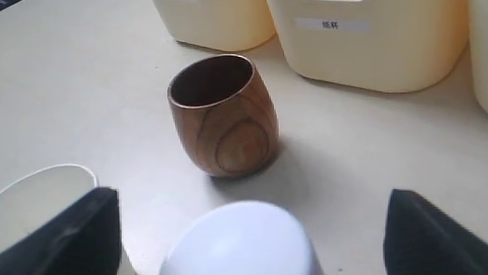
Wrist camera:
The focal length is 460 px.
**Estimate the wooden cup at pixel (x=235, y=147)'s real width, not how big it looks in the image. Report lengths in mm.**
It's about 70 mm across.

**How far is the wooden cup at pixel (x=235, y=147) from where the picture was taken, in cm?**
Looks like 31.8 cm.

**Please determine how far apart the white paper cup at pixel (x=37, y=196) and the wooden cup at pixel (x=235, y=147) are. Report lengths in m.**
I get 0.126 m.

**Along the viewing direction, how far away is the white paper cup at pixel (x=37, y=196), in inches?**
The camera is 11.2 in from the white paper cup at pixel (x=37, y=196).

